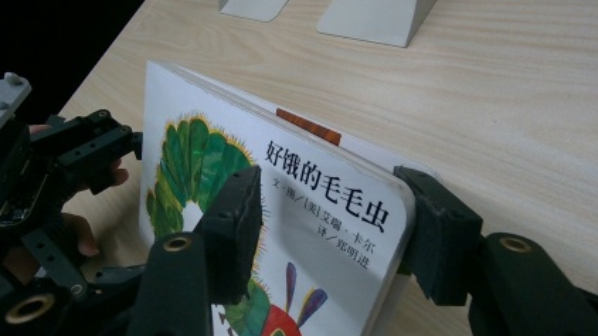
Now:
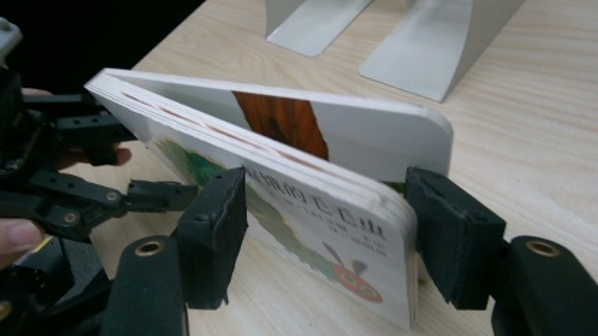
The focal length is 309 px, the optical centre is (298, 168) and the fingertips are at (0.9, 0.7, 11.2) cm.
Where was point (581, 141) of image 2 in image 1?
[564, 64]
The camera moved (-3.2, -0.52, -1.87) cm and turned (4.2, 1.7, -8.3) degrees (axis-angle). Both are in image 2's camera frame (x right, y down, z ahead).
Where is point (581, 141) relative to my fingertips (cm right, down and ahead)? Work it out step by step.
Match in image 1: (564, 64)
Lens distortion: small
Corrected for the turn = (564, 64) rotated by (-4.2, -1.7, 8.3) degrees = (554, 128)
Disparity in x = 554 - 581 = -27 px
Pixels from centre = 554 - 298 = 256 px
Depth = (focal length · move right - pixels from centre · move ahead) / disparity = (309 · (-3.2) - 256 · (-1.87)) / (-27) = (-988.8 - (-478.72)) / (-27) = -510.08 / (-27) = 18.9 cm
Right of the camera ≈ 17.5 cm
Down from the camera ≈ -1.7 cm
Offset = (right, down, depth) - fingertips = (17.5, -1.7, 18.9) - (0.9, 0.7, 11.2) = (16.6, -2.4, 7.7) cm
Is that point where the fingertips would close? no
